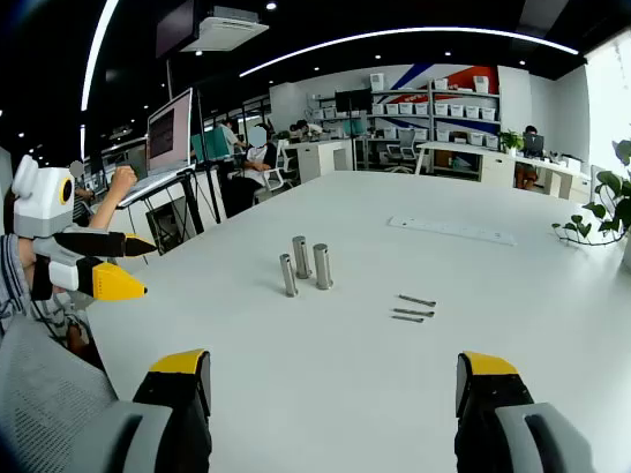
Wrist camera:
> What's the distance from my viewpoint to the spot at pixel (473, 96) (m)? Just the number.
3.59
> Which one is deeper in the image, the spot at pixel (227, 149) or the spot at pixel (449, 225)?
spot at pixel (227, 149)
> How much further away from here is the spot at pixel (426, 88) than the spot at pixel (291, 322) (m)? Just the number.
3.92
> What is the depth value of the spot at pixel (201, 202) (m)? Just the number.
1.96
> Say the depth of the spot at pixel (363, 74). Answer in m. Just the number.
4.71
